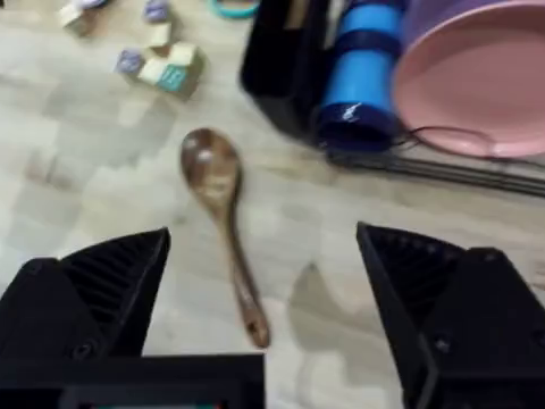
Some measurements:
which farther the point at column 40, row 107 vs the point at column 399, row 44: point at column 40, row 107
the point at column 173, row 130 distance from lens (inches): 20.7
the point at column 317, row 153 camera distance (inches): 18.9
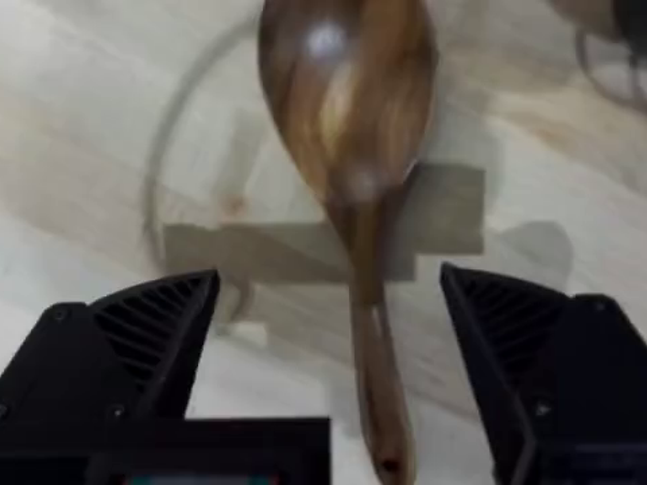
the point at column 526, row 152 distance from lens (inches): 8.4
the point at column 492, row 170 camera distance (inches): 8.5
